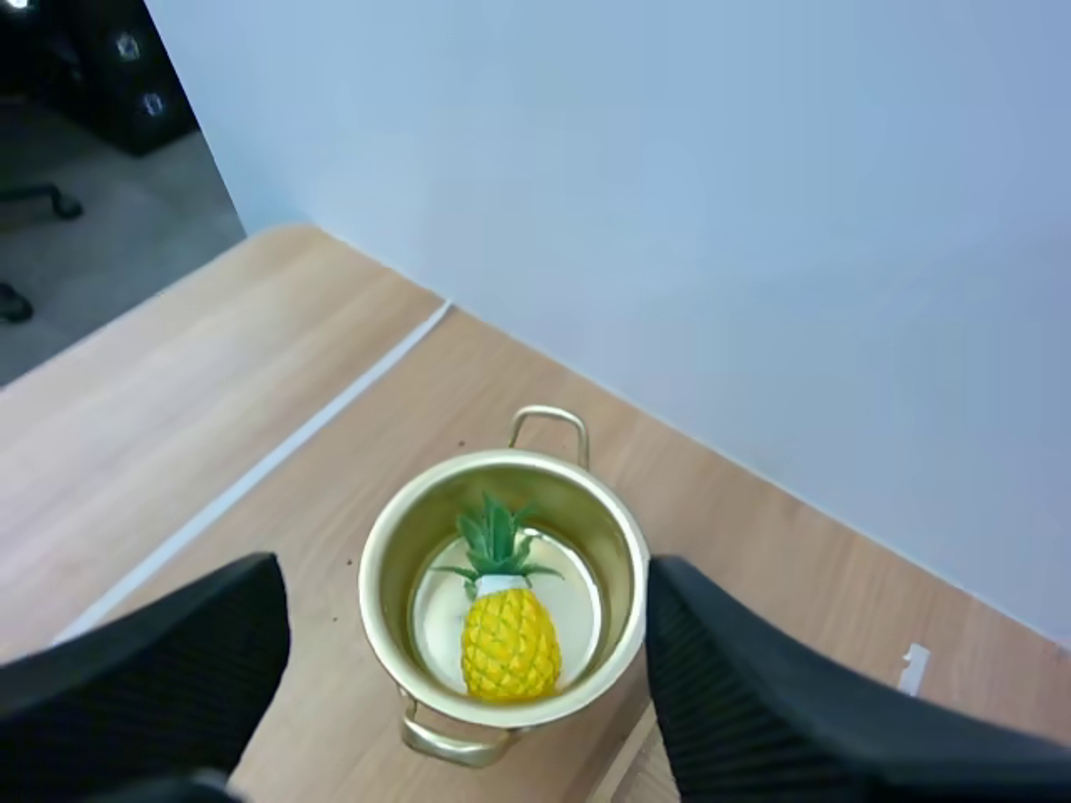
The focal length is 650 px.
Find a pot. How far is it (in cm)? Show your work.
Location: (589, 539)
Opposite edges: (381, 660), (628, 513)
Span in the image = √((628 - 381)² + (660 - 513)²) = 287 px
Physical span ≈ 16.4 cm
Depth = focal length · physical span / span in the image = 650 · 16.4 / 287 = 37.1 cm
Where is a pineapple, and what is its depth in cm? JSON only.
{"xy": [511, 653], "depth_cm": 34.7}
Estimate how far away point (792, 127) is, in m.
0.319
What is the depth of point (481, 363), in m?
0.571
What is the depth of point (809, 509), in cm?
49.5
